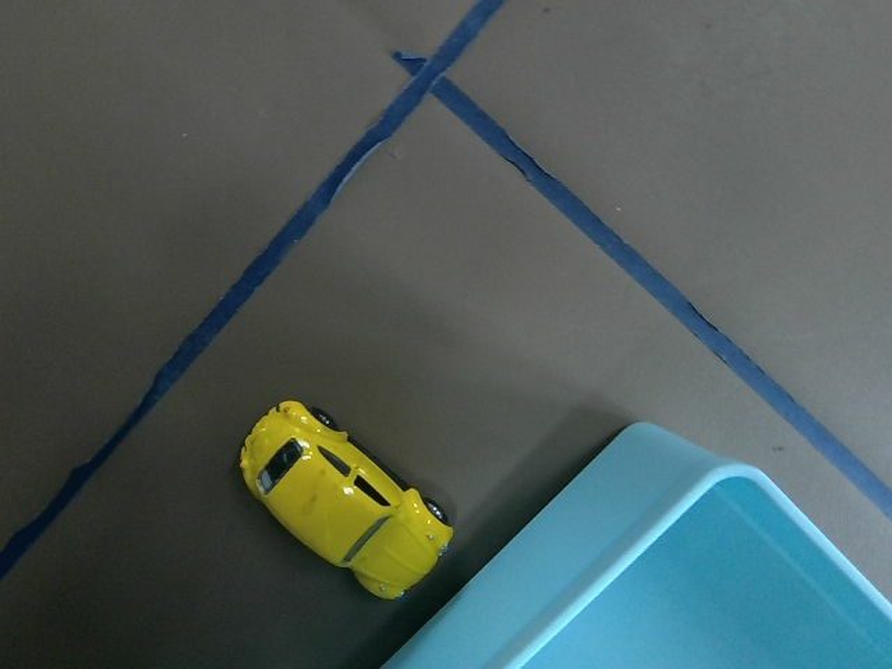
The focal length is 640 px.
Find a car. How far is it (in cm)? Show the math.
Position in the image: (324, 487)
Opposite edges: (253, 426), (428, 571)
Apparent size = √((428 - 253)² + (571 - 426)²) = 227 px
True size ≈ 10.4 cm
Distance = focal length × true size / apparent size = 640 × 10.4 / 227 = 29.3 cm
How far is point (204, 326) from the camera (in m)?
0.308
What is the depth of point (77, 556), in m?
0.320
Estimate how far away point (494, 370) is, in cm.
31.2
